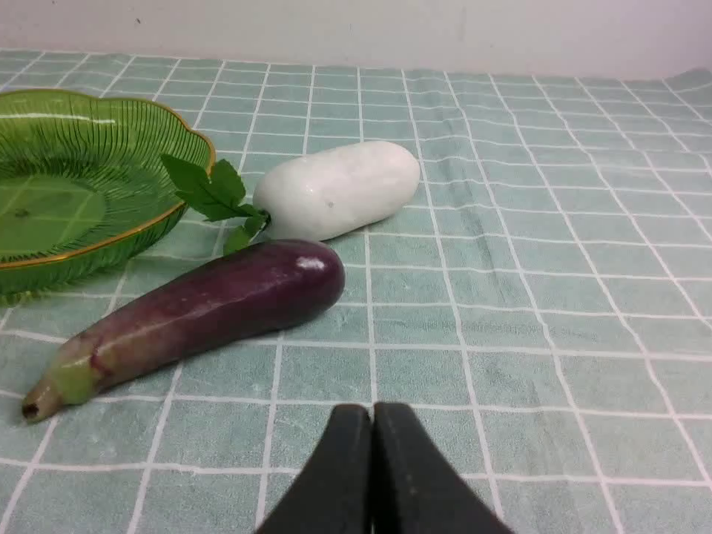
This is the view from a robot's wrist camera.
For the shortest reach from an image edge to the green plate at <18, 190>, should the arm enter from the right or left edge?
Answer:
left
If this photo were mirrored left to right, would the part of the green plate at <18, 190> end up on the right half?
Answer:
yes
